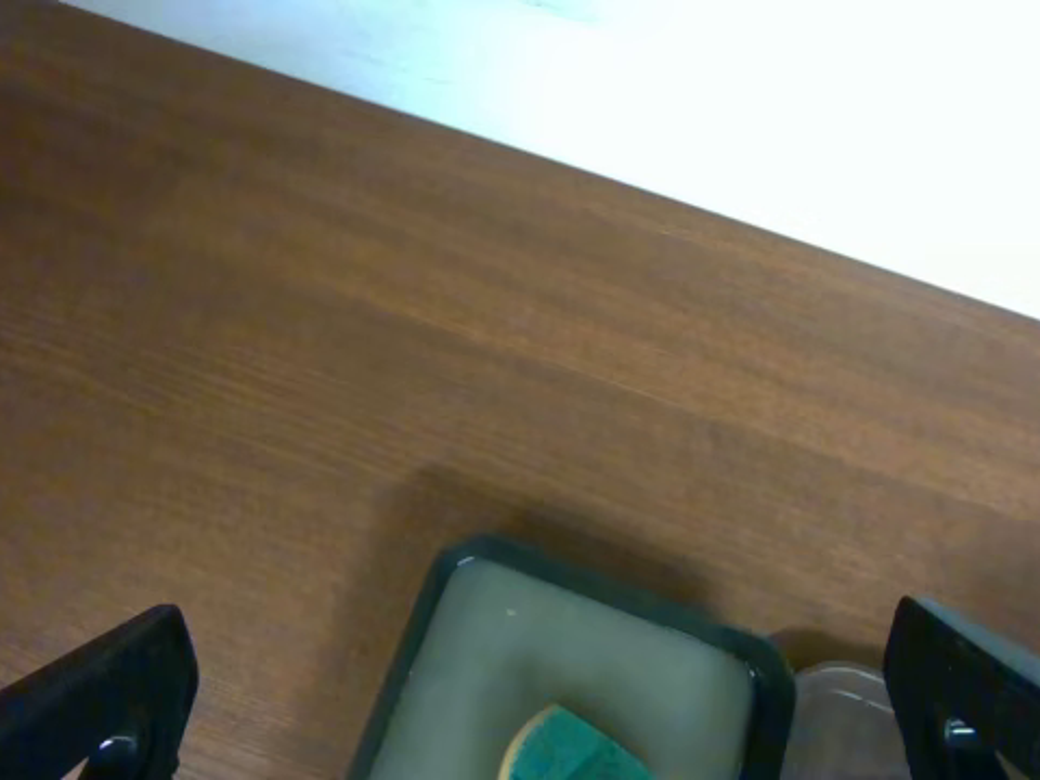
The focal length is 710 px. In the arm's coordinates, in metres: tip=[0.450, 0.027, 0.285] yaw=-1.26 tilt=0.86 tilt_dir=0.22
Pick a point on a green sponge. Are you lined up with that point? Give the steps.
Green sponge: pixel (560, 748)
Where the gripper would land, going straight down: (485, 676)
Offset right in the picture ≈ 0.036 m
Offset up in the picture ≈ -0.032 m
Picture right, in the arm's axes = (cos(yaw), sin(yaw)) = (cos(-1.26), sin(-1.26)) = (0.306, -0.952)
Picture up, in the arm's axes = (-sin(yaw), cos(yaw)) = (0.952, 0.306)
Move = offset right × picture right + offset up × picture up = 0.036 × (0.306, -0.952) + (-0.032) × (0.952, 0.306) = (-0.019, -0.044) m
Goal = tip + move = (0.450, 0.027) + (-0.019, -0.044) = (0.431, -0.017) m
Distance to move = √((-0.019)² + (-0.044)²) = 0.048 m
Lined up (within 0.02 m)? 0.048 ≥ 0.02, so no
